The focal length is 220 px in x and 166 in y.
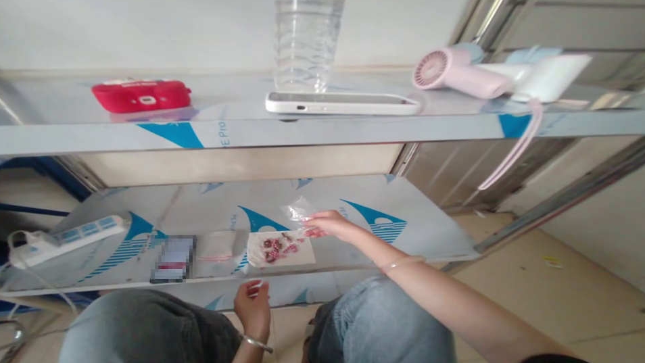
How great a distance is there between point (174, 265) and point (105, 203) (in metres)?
0.447

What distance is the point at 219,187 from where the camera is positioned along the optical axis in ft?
2.516

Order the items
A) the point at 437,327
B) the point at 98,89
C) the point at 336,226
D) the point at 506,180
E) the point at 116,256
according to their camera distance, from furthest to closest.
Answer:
the point at 506,180 > the point at 116,256 > the point at 336,226 > the point at 437,327 > the point at 98,89

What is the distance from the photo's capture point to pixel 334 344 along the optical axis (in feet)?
1.056

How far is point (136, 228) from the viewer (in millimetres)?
536

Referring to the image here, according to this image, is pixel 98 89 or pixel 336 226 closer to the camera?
pixel 98 89

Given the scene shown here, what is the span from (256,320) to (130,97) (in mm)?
407

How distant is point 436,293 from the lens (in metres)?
0.246

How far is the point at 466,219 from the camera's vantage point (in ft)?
5.135

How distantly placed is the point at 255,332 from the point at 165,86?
428 mm

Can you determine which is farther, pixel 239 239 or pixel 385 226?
pixel 385 226

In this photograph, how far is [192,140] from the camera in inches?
7.88

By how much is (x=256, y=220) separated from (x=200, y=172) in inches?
13.71

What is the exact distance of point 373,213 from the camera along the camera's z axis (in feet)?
2.303

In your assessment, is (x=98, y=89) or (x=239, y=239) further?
(x=239, y=239)

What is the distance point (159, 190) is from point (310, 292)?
793mm

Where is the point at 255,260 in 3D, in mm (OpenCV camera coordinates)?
(-167, 264, 496)

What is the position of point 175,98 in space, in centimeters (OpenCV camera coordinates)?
(-15.7, -11.8, 22.6)

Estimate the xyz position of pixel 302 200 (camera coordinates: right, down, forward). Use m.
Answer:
(-0.045, 0.055, 0.456)

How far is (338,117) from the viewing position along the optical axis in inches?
8.77

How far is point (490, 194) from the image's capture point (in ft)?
4.891

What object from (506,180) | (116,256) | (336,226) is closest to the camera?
(336,226)

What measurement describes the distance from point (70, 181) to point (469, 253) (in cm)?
124.3
